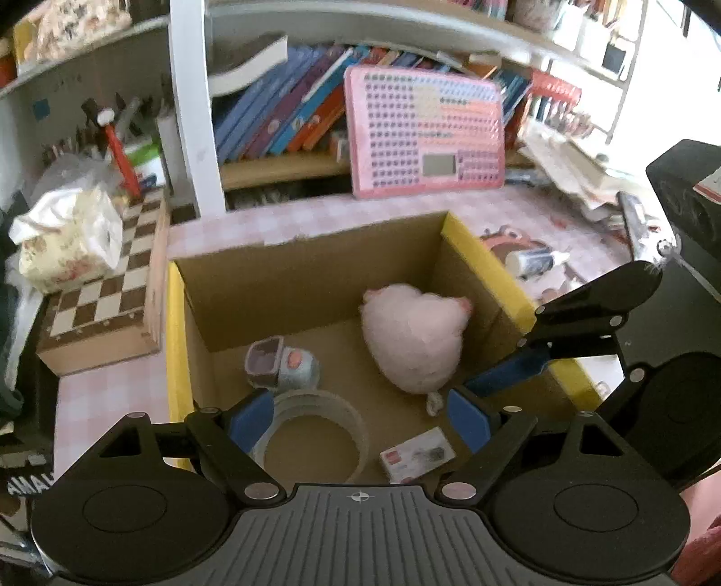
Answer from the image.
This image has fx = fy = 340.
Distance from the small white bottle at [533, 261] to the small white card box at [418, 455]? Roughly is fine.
303 millimeters

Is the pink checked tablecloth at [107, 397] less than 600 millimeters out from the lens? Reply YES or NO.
YES

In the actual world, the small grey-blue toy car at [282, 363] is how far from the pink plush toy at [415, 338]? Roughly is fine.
104 millimeters

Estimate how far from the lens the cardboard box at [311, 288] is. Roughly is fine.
286 millimeters

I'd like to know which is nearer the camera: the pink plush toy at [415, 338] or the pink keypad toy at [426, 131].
the pink plush toy

